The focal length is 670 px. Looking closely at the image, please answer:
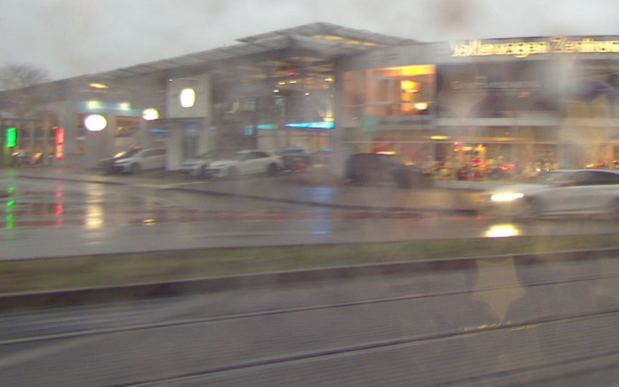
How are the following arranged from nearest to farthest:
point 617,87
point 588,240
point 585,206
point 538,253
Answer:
point 538,253, point 588,240, point 585,206, point 617,87

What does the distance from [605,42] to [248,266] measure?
27557 mm

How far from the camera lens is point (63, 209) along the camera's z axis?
7715 cm

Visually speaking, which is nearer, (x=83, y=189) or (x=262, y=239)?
(x=262, y=239)

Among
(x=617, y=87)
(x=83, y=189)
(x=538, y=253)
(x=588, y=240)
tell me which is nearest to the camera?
(x=538, y=253)

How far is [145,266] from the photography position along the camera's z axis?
775 centimetres

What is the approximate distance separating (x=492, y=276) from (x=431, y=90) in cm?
2741

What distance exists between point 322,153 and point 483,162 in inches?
377

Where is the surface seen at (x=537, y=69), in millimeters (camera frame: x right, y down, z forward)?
(11064, -5785, 31058)

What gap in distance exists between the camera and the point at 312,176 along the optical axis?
36.1 metres

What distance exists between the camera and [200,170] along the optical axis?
110ft

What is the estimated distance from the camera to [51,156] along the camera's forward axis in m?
78.9

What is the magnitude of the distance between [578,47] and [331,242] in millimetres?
25116

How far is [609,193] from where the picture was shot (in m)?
18.0

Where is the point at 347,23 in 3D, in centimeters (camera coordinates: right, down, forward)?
(273, -1167, 4701)

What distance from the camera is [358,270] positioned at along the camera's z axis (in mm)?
8138

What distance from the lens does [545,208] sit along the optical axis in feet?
58.3

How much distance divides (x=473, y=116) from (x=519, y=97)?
2.50m

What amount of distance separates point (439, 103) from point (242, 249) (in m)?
26.6

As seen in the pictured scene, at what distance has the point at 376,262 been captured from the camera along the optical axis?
27.0ft

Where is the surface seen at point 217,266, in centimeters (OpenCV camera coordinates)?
(-103, 79, 785)

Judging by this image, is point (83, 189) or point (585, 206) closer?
point (585, 206)

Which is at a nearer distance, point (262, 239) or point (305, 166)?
point (262, 239)
